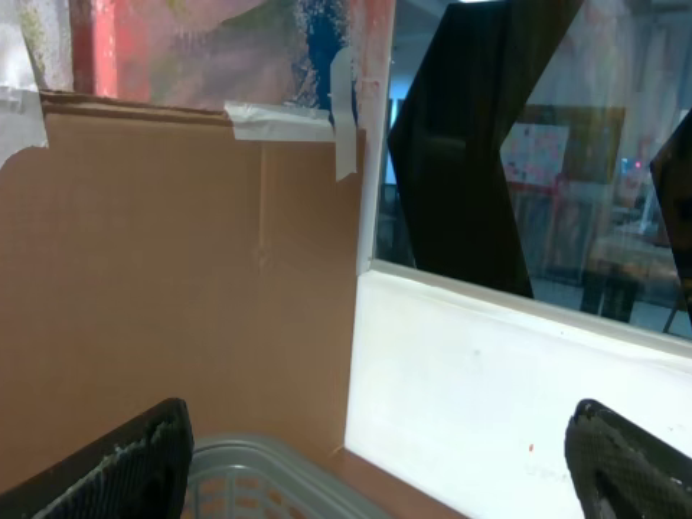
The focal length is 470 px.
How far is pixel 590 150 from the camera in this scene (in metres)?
0.604

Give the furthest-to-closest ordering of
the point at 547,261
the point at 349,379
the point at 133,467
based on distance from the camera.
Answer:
the point at 349,379
the point at 547,261
the point at 133,467

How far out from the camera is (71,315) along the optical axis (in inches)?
19.09

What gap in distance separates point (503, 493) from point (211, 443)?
19.18 inches

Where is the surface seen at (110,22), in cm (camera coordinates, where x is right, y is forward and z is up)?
(-22.8, 46.6, 23.0)

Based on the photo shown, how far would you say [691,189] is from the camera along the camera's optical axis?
1.751ft

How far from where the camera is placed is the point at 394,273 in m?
0.819

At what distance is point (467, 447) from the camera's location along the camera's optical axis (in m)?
0.752

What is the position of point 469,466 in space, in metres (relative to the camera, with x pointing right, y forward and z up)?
(0.203, 0.754, -0.340)

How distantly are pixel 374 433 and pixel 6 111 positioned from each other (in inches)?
28.86

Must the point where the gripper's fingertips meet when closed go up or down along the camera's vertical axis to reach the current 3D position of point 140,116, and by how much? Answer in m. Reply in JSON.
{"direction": "up", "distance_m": 0.182}

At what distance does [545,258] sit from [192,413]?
0.533 m

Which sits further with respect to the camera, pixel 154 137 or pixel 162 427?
pixel 154 137

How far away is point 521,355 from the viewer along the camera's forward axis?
0.676 m

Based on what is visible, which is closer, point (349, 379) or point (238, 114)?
point (238, 114)

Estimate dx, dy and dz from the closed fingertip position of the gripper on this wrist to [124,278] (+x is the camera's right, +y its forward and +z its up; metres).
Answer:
(-0.243, 0.423, 0.013)

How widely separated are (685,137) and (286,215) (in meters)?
0.519

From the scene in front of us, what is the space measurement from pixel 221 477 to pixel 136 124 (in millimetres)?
371

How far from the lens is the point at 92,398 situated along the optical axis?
520 millimetres

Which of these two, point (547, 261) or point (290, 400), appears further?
point (290, 400)

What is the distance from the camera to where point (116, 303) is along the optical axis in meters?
0.518

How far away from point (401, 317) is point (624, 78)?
0.482 m

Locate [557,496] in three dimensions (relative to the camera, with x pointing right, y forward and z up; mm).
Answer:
(310, 663, -348)

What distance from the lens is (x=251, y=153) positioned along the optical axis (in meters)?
0.607

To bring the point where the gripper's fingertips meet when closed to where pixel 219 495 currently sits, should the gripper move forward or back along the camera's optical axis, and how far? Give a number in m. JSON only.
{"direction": "forward", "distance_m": 0.390}

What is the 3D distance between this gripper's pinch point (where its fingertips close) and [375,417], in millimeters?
819

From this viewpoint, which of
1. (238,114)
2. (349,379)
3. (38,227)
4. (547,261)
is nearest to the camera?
(38,227)
